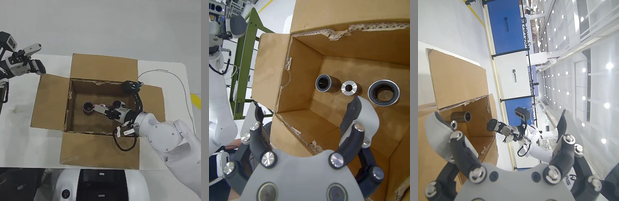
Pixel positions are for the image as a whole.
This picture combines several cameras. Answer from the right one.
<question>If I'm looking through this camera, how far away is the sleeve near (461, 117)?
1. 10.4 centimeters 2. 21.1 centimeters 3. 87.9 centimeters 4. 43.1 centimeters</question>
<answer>4.</answer>
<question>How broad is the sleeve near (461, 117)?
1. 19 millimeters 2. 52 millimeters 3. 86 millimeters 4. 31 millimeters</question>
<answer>2.</answer>
